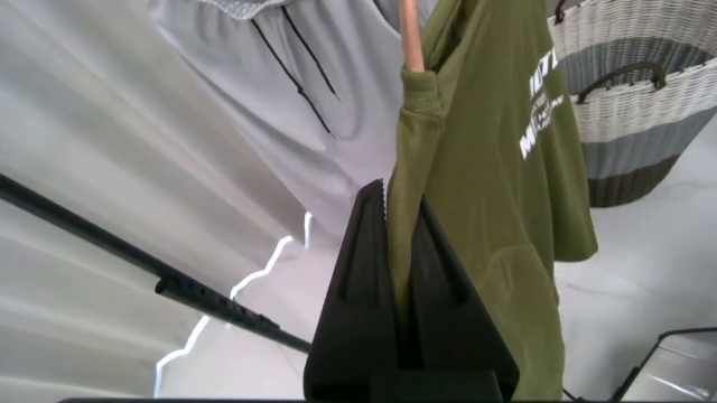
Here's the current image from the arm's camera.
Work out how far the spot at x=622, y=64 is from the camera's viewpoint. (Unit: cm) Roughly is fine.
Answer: About 97 cm
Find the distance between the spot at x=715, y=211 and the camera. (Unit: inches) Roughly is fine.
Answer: About 36 in
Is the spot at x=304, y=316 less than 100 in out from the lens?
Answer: Yes
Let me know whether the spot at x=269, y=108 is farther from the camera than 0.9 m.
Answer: No
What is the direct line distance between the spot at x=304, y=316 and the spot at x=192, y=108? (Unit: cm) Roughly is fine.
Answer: About 77 cm
